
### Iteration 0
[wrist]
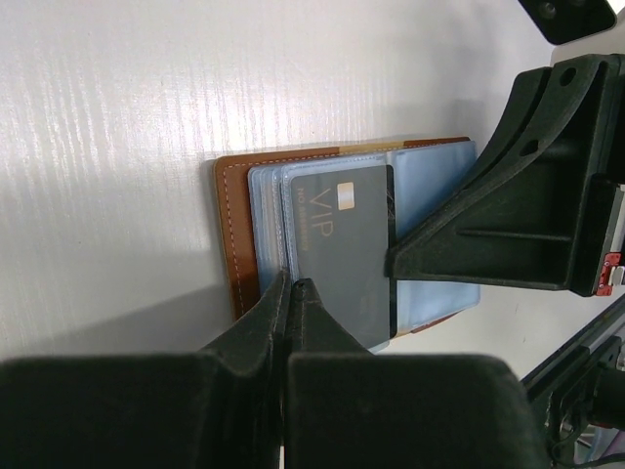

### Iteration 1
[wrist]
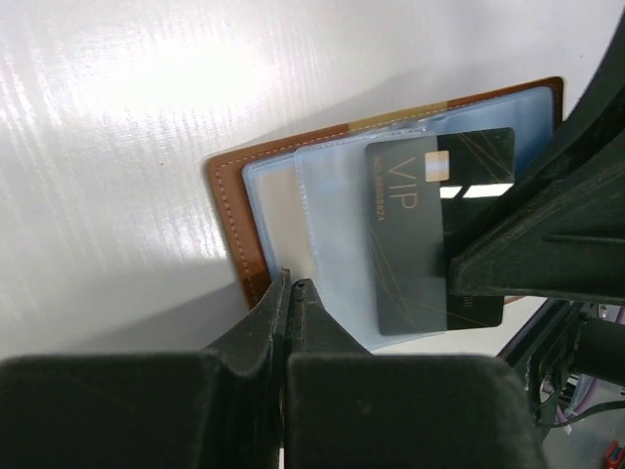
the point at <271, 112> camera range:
14.7 centimeters
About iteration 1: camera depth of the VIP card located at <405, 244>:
15.3 centimeters
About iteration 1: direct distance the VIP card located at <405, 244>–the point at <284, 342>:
8.3 centimeters
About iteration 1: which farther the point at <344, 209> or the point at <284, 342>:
the point at <344, 209>
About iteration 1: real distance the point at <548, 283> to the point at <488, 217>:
3.2 centimeters
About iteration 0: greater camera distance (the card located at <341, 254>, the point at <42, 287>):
the card located at <341, 254>
